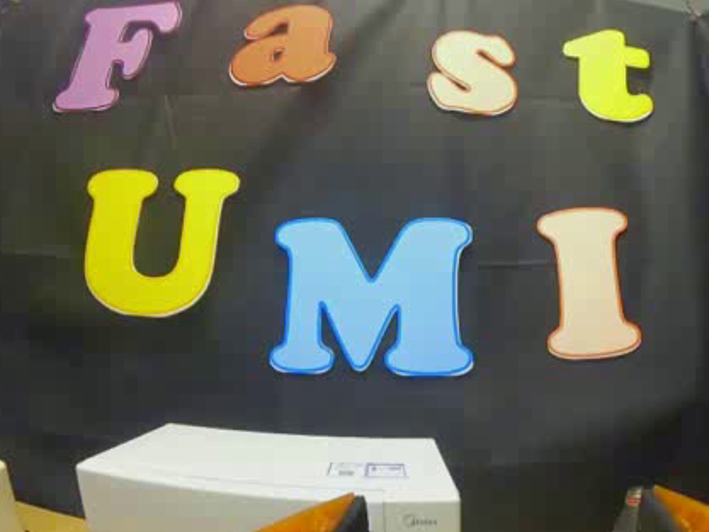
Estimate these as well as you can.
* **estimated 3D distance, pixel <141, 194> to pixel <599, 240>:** 33.6 in.
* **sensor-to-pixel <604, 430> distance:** 30.9 in.
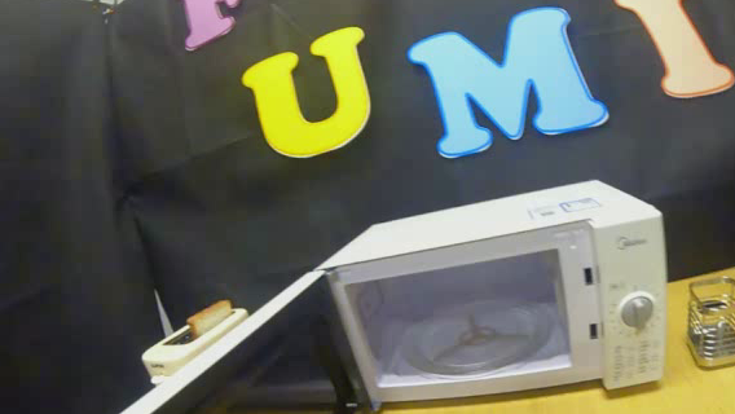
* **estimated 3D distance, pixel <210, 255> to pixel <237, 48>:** 24.2 in.
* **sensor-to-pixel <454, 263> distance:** 17.6 in.
